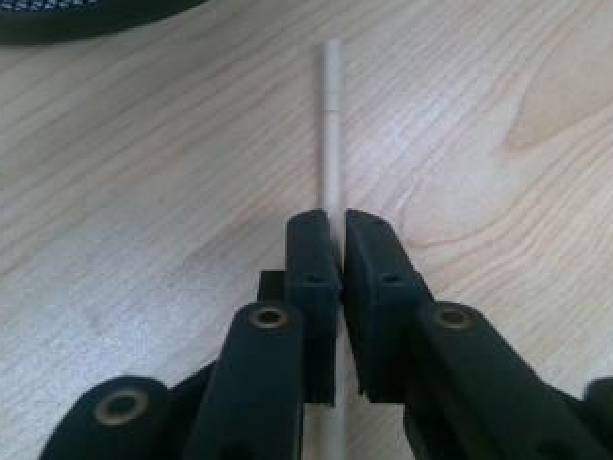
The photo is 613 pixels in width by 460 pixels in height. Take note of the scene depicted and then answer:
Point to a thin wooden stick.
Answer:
[330, 131]

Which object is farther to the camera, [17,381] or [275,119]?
[275,119]

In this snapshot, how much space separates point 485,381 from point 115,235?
0.308 ft

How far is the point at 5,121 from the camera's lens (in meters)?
0.12

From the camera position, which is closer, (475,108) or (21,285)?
(21,285)

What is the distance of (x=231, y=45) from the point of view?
0.13 metres

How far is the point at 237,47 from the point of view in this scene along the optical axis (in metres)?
0.13

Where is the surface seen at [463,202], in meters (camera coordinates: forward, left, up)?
(0.121, -0.042, 0.007)

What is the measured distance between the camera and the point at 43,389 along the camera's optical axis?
102mm

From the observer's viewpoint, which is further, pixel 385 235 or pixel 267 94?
pixel 267 94

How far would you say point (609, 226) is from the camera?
0.12 meters

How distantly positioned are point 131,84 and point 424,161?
87 millimetres

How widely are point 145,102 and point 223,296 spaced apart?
0.198ft

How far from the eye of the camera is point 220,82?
0.13 metres

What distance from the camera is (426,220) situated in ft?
0.39

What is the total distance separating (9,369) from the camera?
0.337ft

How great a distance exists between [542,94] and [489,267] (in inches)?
2.24

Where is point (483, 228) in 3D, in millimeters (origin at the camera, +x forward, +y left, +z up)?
(119, -47, 0)
